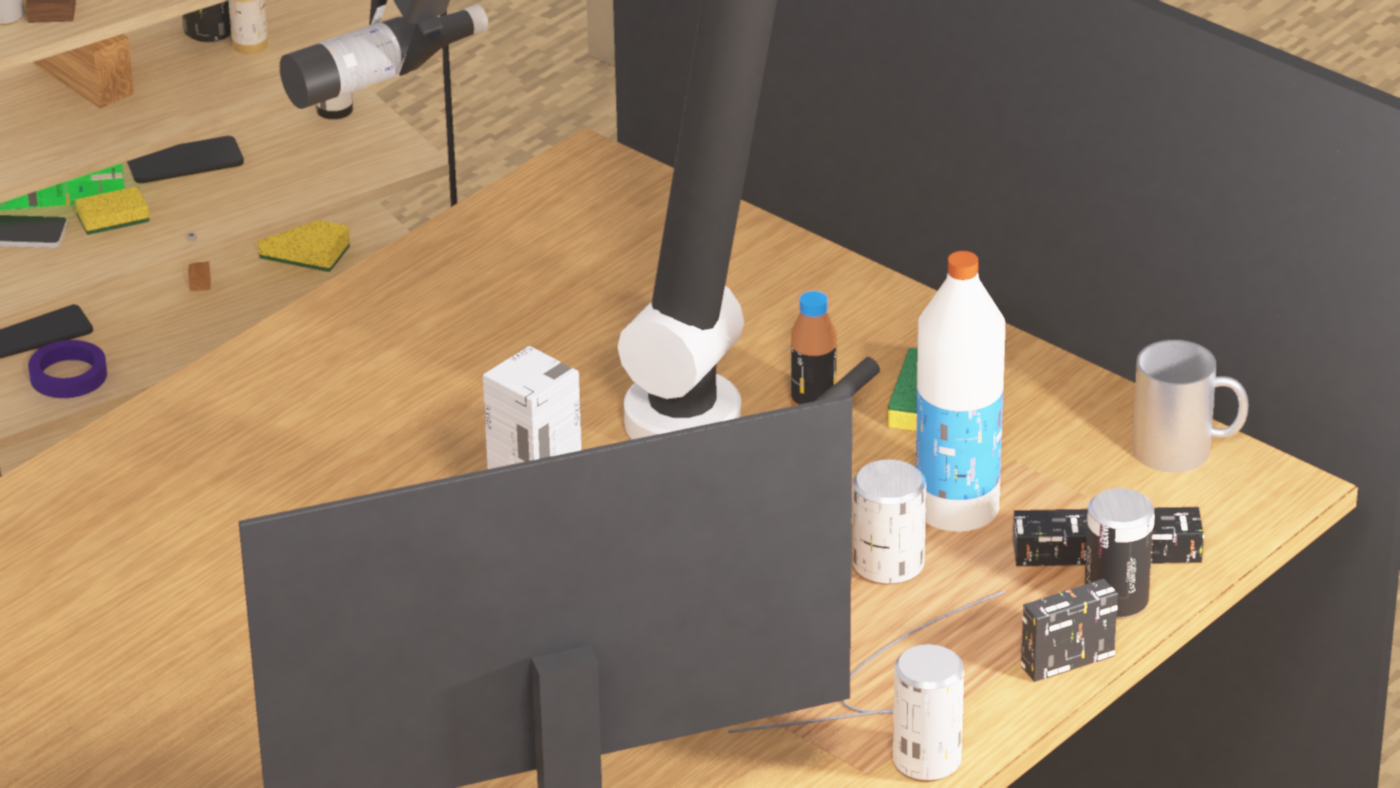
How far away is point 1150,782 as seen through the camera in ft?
16.92

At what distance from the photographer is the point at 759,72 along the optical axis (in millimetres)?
4394

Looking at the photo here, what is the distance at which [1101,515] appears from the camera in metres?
4.37

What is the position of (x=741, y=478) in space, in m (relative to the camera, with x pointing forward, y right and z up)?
(3.910, 0.037, -0.076)

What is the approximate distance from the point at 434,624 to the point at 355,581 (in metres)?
0.10

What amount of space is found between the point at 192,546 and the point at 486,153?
2376mm

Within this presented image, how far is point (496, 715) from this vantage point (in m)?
3.97

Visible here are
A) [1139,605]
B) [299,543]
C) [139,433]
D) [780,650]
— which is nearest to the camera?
[299,543]

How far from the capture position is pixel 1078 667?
4.36m

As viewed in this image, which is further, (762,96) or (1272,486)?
(762,96)

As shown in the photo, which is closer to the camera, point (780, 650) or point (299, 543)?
point (299, 543)

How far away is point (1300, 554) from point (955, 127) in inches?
23.95

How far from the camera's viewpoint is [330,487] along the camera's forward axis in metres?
4.63

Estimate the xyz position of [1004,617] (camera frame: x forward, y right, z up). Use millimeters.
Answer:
(4432, 309, -227)

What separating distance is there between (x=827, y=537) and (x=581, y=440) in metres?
0.76

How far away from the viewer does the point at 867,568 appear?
14.670 feet

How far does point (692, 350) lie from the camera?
457.8 cm
